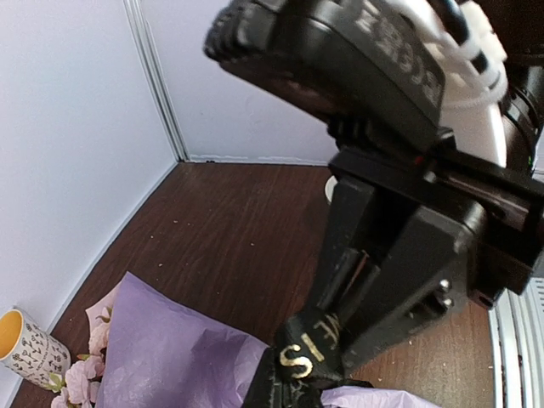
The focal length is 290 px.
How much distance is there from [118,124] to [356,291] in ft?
2.164

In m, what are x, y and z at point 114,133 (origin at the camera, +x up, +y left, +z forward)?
(0.183, 0.377, 0.562)

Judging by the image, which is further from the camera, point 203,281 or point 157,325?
point 203,281

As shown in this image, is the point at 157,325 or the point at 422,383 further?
the point at 422,383

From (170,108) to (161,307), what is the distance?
0.618 m

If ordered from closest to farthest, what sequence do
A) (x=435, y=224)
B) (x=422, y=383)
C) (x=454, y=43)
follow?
(x=454, y=43), (x=435, y=224), (x=422, y=383)

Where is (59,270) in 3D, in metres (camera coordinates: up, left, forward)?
(-0.113, 0.432, 0.439)

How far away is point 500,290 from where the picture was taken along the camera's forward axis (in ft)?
0.297

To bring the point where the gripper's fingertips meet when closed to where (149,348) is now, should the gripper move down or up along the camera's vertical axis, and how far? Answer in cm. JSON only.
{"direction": "down", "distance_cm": 6.5}

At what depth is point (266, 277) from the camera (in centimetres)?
43.3

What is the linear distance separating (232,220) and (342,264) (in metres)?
0.455

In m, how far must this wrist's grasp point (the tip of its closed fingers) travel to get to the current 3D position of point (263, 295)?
0.324

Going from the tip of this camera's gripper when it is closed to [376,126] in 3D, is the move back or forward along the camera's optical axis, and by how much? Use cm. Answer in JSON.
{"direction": "back", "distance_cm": 3.4}

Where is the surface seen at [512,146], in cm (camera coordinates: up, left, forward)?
(2.8, -9.7, 9.0)

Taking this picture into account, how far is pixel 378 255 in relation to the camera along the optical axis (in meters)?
0.104

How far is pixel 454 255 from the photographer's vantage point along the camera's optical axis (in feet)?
0.224

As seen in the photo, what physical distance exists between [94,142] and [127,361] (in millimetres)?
496

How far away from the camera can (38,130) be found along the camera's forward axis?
1.243 feet

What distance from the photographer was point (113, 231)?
0.579 meters

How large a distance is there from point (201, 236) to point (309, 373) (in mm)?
476

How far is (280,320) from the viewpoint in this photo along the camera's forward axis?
14.70 inches

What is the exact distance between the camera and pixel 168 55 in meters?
0.609

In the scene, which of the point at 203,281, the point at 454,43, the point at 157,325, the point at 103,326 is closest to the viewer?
the point at 454,43

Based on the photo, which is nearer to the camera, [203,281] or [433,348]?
[433,348]

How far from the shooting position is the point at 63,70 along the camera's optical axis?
0.402m

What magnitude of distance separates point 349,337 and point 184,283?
40.3 centimetres

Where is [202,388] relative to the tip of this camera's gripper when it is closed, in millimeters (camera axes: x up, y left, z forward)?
(-97, 66, 113)
